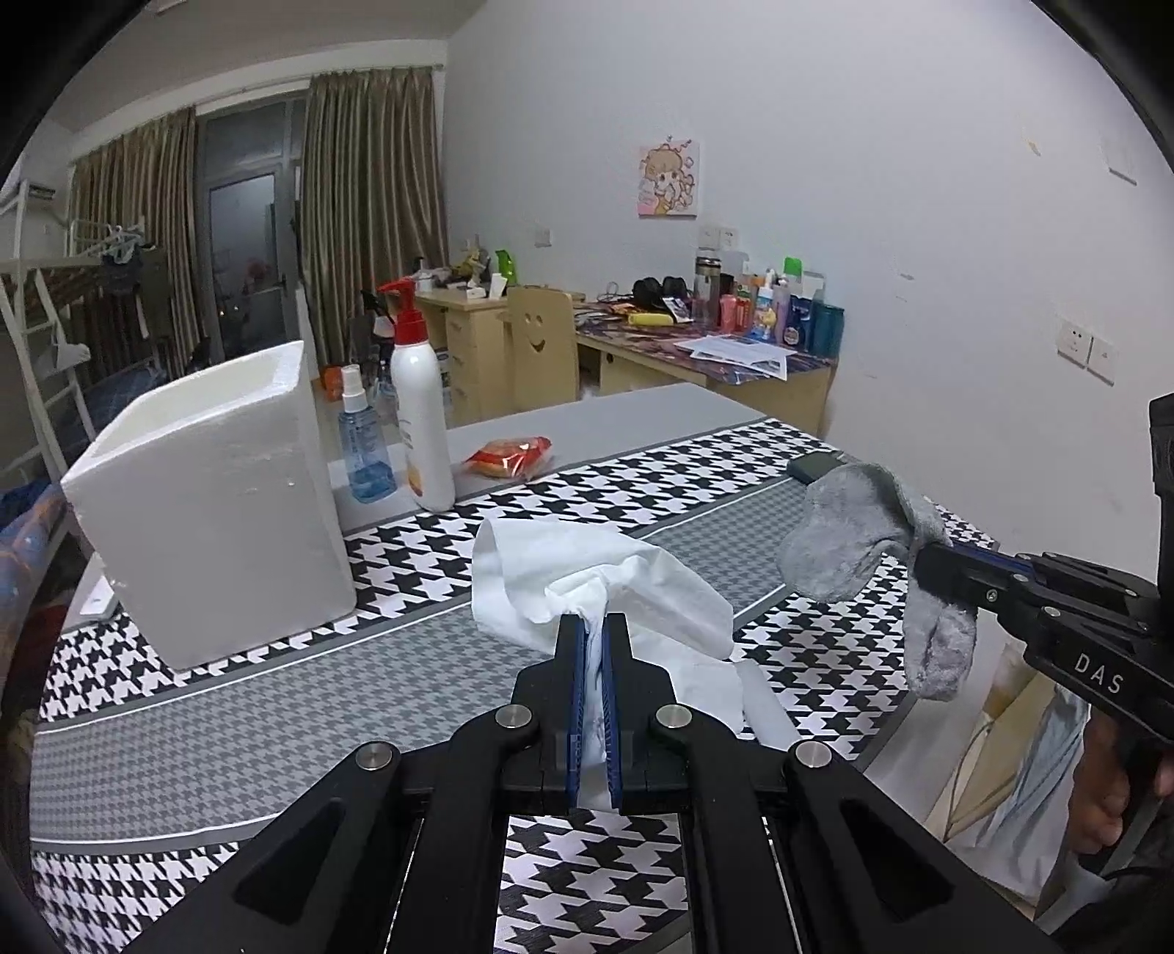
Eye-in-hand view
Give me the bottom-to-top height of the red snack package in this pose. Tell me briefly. I'd say 28 mm.
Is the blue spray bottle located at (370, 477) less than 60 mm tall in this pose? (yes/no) No.
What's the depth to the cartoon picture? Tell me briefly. I'd say 1267 mm.
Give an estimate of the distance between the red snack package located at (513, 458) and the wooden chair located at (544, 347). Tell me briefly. It's about 870 mm.
